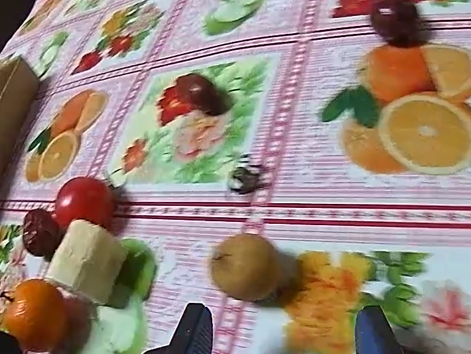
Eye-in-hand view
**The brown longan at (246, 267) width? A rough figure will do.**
About 26 mm, judging by the image.

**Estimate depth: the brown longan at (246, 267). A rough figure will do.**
About 140 mm.

